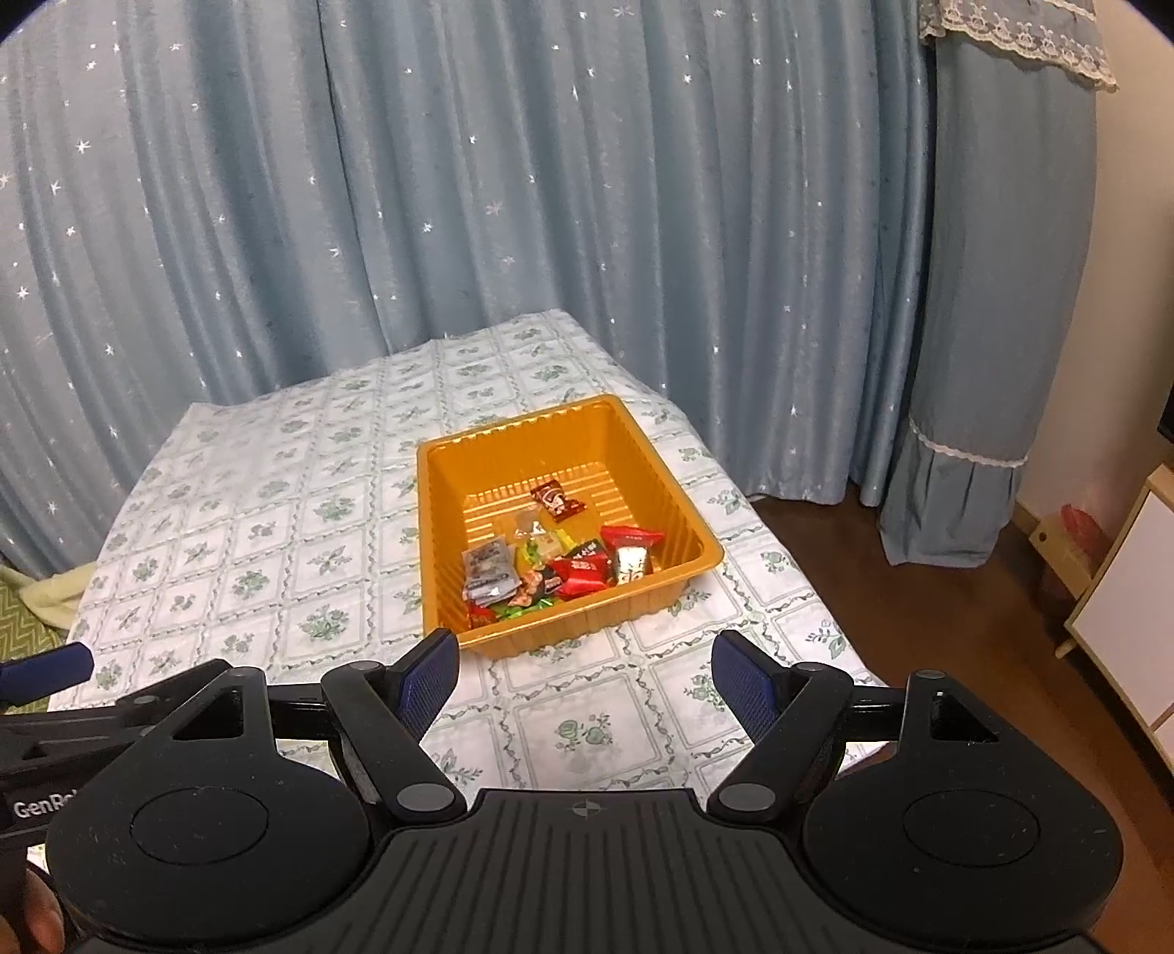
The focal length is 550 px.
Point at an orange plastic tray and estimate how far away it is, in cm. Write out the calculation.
Location: (665, 491)
Opposite edges: (420, 563), (682, 488)
Span in pixels = √((682 − 420)² + (563 − 488)²) = 273 px
Real span ≈ 21.9 cm
Depth = focal length × real span ÷ span in pixels = 550 × 21.9 ÷ 273 = 44.1 cm
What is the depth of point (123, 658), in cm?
44.4
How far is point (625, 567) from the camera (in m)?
0.426
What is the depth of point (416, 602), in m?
0.477
